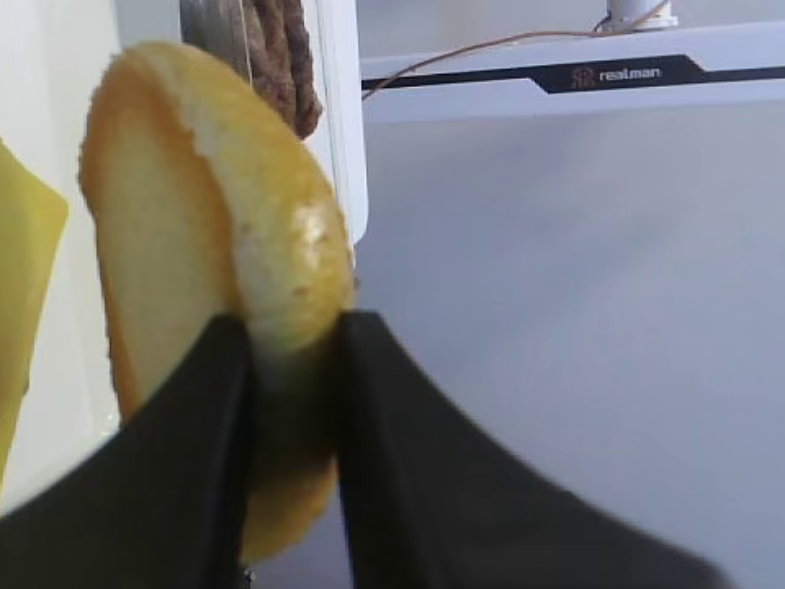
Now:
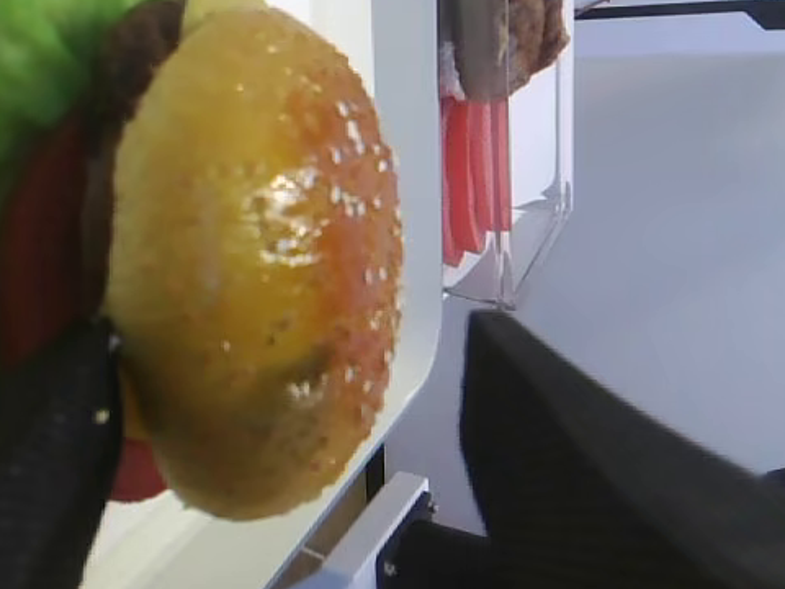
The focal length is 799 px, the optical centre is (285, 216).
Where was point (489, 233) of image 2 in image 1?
hidden
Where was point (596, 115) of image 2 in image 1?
[420, 175]
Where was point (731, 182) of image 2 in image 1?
[543, 231]
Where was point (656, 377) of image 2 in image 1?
[496, 419]
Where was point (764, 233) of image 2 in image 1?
[575, 275]
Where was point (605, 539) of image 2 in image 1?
on the gripper
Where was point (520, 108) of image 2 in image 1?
hidden
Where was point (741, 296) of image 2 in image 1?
[562, 336]
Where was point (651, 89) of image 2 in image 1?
[466, 149]
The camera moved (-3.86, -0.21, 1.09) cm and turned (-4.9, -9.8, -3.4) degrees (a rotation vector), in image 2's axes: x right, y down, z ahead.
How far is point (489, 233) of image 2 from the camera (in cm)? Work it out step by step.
In image 1: hidden, so can't triangulate
Depth by eye ≈ 38.4 cm
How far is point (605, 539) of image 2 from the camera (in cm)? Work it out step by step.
In image 1: it moves with the camera, so can't triangulate
Depth by eye ≈ 7.4 cm
